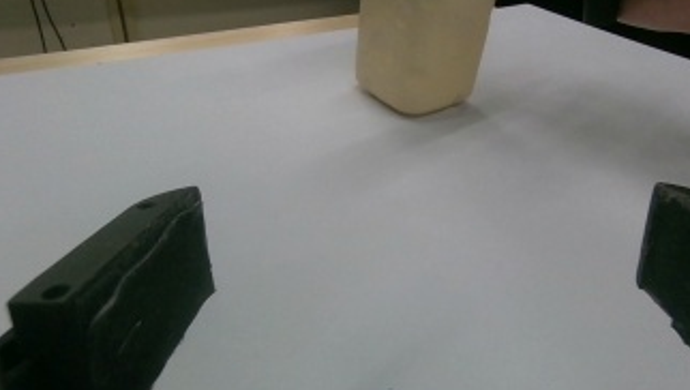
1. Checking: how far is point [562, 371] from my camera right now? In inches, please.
7.6 in
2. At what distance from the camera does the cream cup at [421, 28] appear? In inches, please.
12.3 in
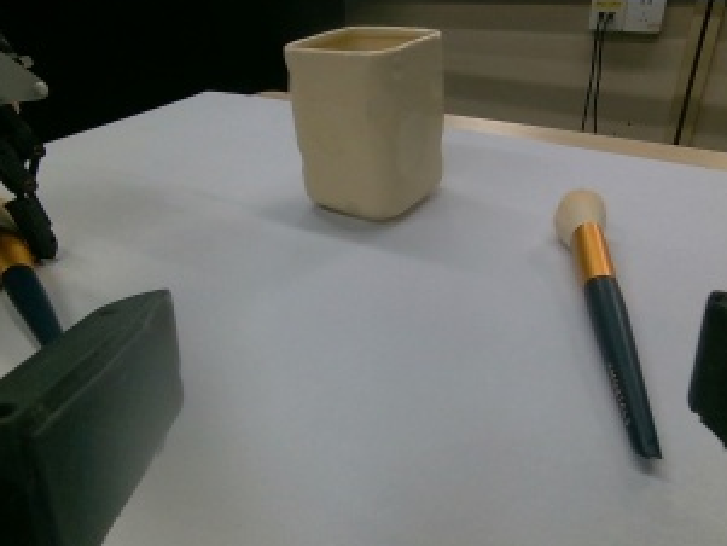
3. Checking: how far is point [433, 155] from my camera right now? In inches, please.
14.0 in
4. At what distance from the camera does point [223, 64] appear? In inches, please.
45.2 in
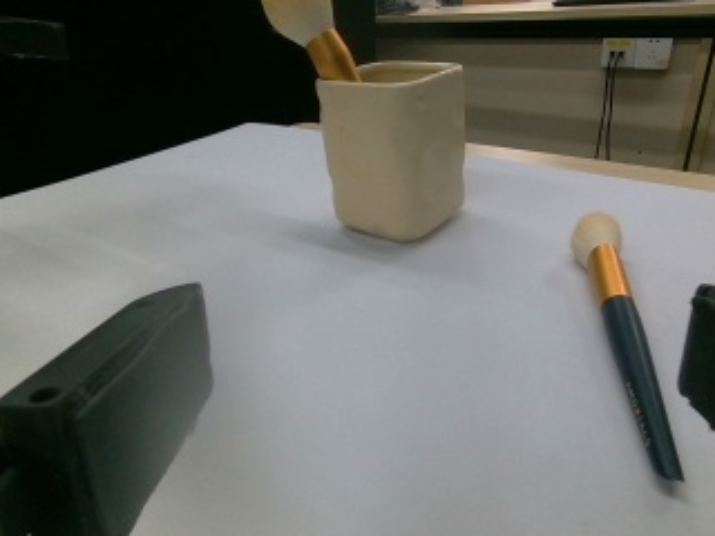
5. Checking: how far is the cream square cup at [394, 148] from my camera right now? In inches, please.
11.8 in
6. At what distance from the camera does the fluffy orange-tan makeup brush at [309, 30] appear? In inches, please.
12.0 in
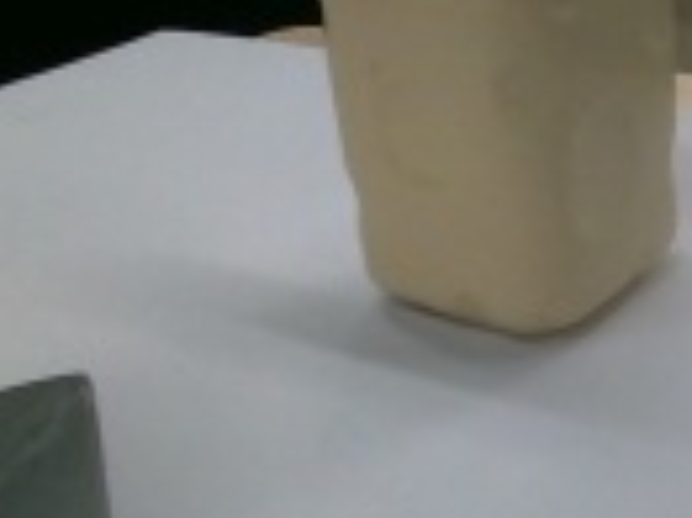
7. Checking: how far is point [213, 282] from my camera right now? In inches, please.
15.8 in
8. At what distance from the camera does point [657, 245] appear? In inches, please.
13.5 in
